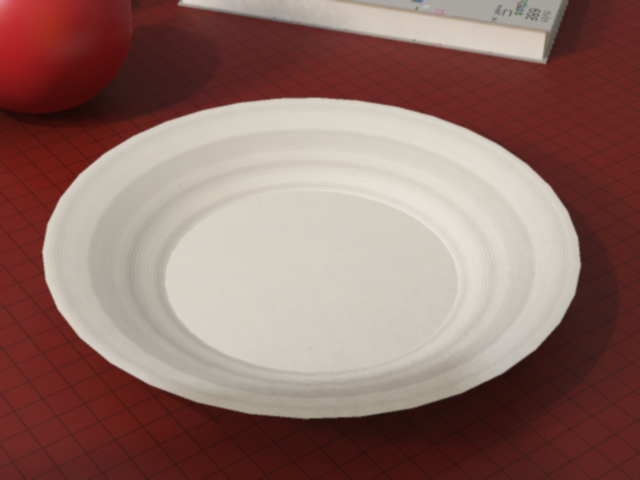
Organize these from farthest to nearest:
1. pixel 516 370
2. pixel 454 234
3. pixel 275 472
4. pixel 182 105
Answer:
pixel 182 105, pixel 454 234, pixel 516 370, pixel 275 472

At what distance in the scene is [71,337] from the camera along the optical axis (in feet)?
1.283

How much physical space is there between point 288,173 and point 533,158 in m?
0.097

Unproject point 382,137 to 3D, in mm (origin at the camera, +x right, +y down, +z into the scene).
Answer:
(23, -38, 460)

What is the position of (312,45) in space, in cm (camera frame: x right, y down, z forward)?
(-0.3, -8.6, 55.1)

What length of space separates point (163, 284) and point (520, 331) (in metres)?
0.117

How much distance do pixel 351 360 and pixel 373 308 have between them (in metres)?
0.026

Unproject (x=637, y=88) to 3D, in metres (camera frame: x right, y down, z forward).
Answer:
(0.133, -0.064, 0.525)

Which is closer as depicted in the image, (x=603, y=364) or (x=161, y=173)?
(x=603, y=364)

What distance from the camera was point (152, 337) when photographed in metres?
0.375

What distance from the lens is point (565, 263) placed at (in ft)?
1.288

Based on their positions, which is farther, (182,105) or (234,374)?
(182,105)

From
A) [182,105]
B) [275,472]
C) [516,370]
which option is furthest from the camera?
[182,105]

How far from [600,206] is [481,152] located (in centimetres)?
4.9

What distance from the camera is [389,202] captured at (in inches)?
17.55

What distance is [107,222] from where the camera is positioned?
0.416 meters

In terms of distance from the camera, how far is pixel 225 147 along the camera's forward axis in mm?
456

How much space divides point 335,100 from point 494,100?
80 mm

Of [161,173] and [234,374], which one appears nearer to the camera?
[234,374]

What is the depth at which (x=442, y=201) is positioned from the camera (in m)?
0.440

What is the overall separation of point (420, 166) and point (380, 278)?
0.058m

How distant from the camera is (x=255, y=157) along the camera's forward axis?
1.497 ft

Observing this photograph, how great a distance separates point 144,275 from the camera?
15.97 inches
